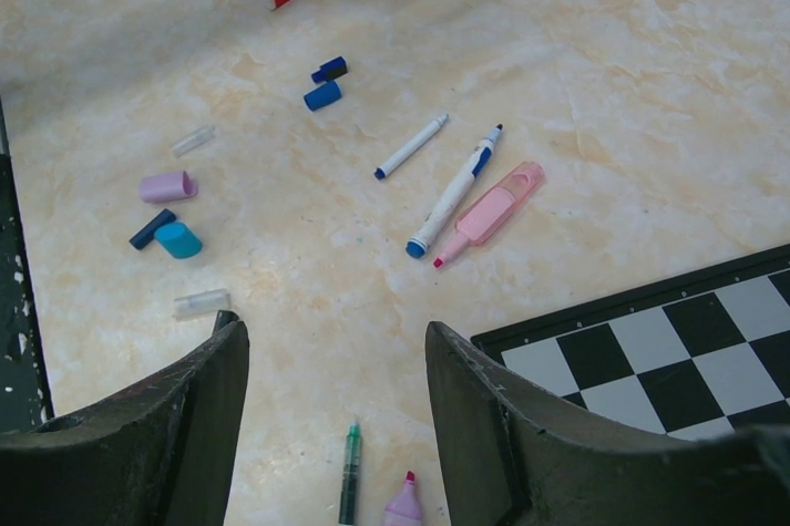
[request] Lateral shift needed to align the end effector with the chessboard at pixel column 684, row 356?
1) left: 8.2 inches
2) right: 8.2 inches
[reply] 2) right: 8.2 inches
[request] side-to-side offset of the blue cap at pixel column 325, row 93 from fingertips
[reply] Left: 0.7 inches.
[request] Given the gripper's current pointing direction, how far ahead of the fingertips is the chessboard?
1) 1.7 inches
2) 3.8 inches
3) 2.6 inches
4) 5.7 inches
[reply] 3) 2.6 inches
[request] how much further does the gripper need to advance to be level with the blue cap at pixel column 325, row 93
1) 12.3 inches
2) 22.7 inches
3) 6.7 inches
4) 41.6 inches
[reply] 1) 12.3 inches
